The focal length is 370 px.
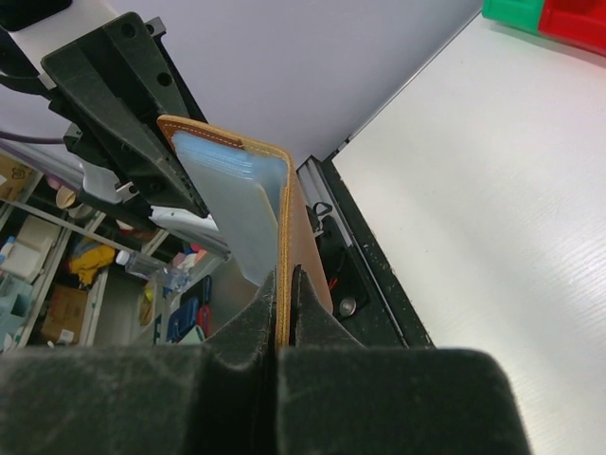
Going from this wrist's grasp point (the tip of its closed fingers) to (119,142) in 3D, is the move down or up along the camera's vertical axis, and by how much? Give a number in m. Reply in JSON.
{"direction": "up", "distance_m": 0.072}

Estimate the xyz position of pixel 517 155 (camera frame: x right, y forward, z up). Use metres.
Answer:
(0.263, 0.458, 0.091)

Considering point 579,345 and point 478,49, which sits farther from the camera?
point 478,49

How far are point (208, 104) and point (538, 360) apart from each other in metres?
0.631

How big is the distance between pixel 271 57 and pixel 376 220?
1.129ft

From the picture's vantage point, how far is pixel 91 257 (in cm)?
237.2

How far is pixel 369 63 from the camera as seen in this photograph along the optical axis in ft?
2.293

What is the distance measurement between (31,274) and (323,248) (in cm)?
218.3

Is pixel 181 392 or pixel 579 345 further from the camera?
pixel 579 345

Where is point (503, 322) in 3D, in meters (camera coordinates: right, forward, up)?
(0.207, 0.386, -0.097)

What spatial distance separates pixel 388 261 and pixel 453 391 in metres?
0.511

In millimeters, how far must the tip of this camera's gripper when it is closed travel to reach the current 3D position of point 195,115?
152

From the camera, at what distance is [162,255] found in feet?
8.795

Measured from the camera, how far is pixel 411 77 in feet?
2.221

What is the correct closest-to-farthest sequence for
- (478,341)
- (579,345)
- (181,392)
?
(181,392) → (579,345) → (478,341)

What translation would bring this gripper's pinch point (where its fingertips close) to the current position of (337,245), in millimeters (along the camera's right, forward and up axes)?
(58, 461, -6)

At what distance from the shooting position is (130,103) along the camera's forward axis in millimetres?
218

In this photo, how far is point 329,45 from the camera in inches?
26.09

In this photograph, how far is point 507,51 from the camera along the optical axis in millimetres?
543

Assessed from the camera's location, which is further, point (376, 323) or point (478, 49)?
point (478, 49)

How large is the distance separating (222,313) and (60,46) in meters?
0.647

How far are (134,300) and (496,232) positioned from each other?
107.74 inches

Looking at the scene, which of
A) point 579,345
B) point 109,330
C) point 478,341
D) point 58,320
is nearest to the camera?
point 579,345

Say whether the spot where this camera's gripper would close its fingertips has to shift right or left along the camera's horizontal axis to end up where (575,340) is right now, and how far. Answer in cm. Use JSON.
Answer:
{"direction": "right", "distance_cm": 25.2}

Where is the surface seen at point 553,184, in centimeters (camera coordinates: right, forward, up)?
(27.6, 41.0, 5.0)

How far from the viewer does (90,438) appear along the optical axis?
29mm

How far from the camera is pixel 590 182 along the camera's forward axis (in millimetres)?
384
